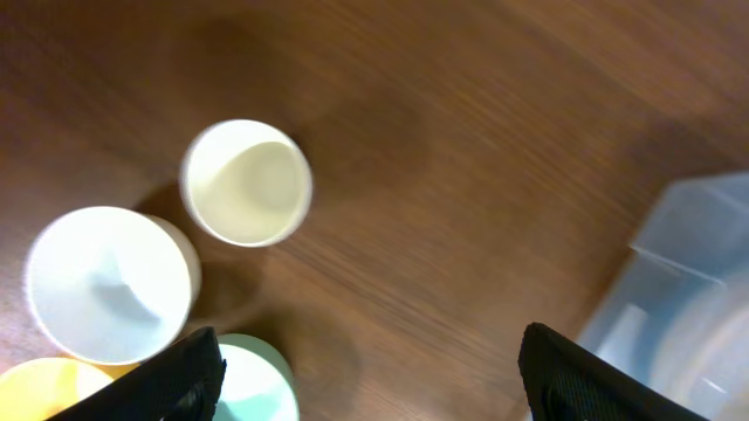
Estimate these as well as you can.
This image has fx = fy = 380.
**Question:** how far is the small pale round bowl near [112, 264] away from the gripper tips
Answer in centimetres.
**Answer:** I'd put it at 31.2 centimetres.

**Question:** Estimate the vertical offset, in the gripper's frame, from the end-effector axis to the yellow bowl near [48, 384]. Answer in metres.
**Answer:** The up/down move of the end effector in its own frame that lines it up with the yellow bowl near [48, 384] is 0.202 metres down.

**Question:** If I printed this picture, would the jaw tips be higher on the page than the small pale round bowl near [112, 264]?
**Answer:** No.

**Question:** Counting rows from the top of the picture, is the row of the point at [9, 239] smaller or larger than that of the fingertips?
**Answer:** The row number is smaller for the point at [9, 239].

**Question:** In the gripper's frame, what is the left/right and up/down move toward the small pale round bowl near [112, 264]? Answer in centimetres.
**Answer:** Move the gripper 22.1 centimetres to the left and 10.7 centimetres down.

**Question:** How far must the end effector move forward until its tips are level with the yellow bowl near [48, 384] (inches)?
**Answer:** The yellow bowl near [48, 384]: 6.0 inches.

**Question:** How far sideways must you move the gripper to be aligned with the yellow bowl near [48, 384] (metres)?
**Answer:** About 0.279 metres to the left, I think.

